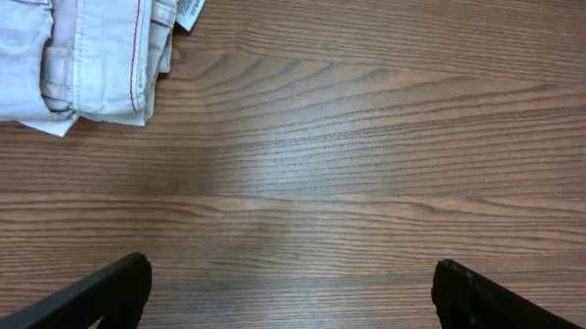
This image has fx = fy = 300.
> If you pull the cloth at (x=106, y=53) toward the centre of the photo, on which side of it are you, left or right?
right
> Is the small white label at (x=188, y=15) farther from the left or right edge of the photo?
right
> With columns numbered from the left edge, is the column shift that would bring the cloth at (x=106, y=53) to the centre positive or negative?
positive
